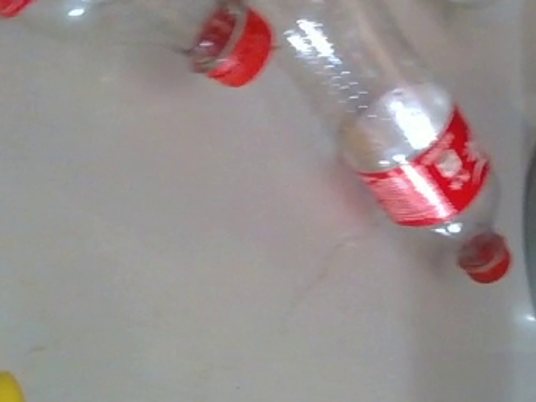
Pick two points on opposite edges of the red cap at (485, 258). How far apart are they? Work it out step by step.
Actual size: about 2.9 cm
Edges: (470, 275), (504, 240)
Size in pixels = sqrt((504 - 470)^2 + (275 - 240)^2) = 49 px
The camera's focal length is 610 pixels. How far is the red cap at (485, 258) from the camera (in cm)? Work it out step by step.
Depth = focal length * actual size / size in pixels = 610 * 2.9 / 49 = 36.1 cm
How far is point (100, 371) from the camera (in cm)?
21.4
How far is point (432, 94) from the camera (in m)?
0.288
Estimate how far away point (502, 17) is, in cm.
50.1
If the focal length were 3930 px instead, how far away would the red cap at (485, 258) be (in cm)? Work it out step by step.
Depth = focal length * actual size / size in pixels = 3930 * 2.9 / 49 = 232.6 cm
